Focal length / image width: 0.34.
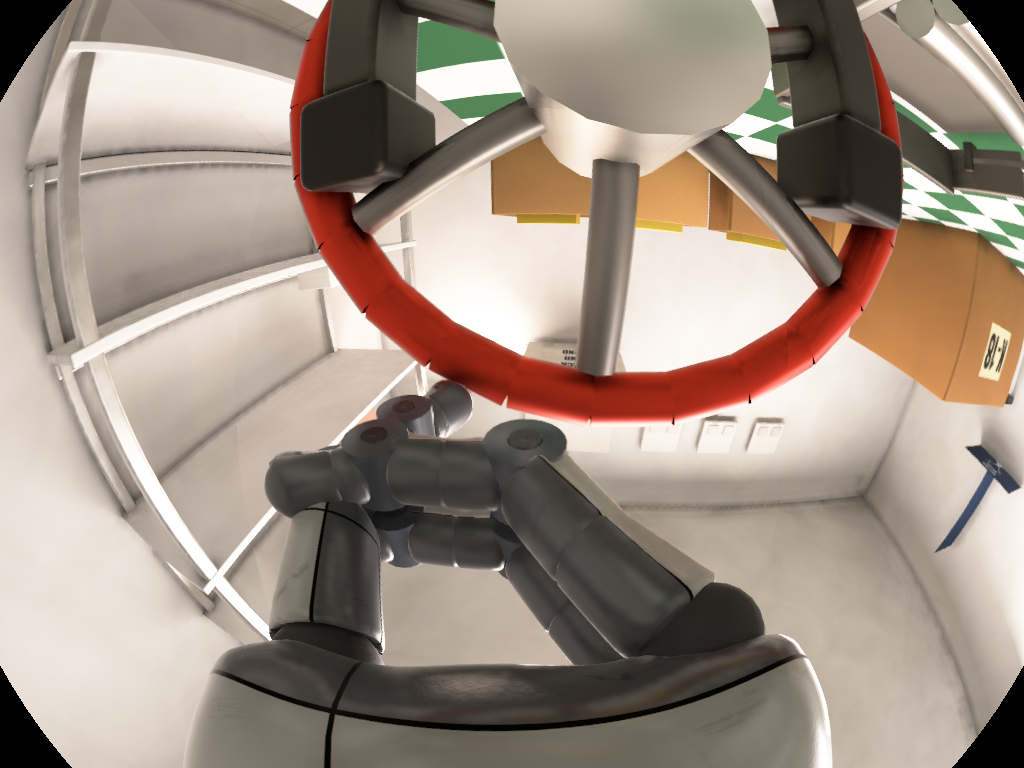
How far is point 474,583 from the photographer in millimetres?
1643

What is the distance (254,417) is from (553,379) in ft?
3.844

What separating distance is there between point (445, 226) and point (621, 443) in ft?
4.927

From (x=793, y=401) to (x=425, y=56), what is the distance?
7.461 feet

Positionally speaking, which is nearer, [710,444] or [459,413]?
[459,413]

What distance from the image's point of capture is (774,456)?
5.880 ft

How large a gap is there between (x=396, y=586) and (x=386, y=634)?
300 millimetres

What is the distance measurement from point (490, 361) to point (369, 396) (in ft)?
3.376

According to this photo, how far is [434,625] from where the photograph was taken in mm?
1401

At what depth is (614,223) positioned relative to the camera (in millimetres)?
99

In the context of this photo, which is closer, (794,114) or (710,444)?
(794,114)

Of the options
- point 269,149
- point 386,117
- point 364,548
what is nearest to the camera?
point 364,548

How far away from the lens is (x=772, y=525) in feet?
5.825

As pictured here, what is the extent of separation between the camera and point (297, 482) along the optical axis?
63 mm

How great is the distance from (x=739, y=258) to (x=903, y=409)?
1.966 metres

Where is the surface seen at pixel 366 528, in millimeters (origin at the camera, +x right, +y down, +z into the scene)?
(-31, 31, 67)

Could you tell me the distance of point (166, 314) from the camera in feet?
1.138

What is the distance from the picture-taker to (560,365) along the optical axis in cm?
13.4

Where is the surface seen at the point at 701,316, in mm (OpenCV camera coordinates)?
(936, -333, 1547)

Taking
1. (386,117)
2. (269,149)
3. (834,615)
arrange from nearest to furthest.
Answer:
(386,117), (269,149), (834,615)

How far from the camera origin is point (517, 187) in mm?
636

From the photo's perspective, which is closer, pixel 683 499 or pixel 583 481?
pixel 583 481

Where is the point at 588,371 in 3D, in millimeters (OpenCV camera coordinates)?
(27, -4, 123)
